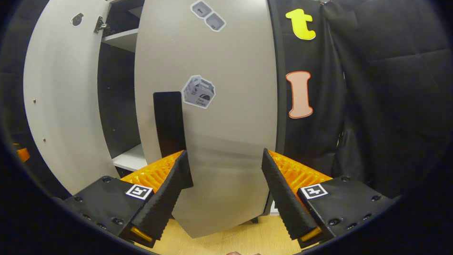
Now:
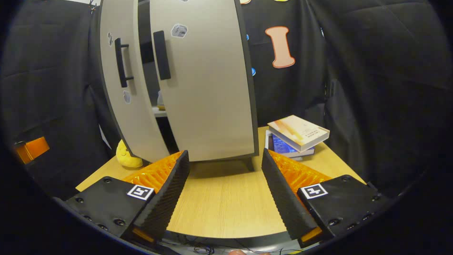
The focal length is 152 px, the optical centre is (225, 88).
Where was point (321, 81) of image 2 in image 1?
[335, 131]
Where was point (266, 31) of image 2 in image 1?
[287, 76]
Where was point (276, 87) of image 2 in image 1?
[289, 137]
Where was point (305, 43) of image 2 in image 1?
[324, 91]
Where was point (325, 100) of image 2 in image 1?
[336, 149]
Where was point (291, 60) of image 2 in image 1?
[309, 110]
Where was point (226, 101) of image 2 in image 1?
[243, 182]
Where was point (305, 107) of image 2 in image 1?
[314, 156]
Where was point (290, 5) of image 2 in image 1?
[314, 45]
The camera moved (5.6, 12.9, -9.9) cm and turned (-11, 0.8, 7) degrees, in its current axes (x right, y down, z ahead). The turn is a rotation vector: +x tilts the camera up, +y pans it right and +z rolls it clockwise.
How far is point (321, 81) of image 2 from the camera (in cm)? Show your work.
In image 1: (335, 131)
Lens distortion: too large to triangulate
Depth ≈ 88.4 cm
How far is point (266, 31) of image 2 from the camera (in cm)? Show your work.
In image 1: (287, 76)
Lens distortion: too large to triangulate
Depth ≈ 84.9 cm
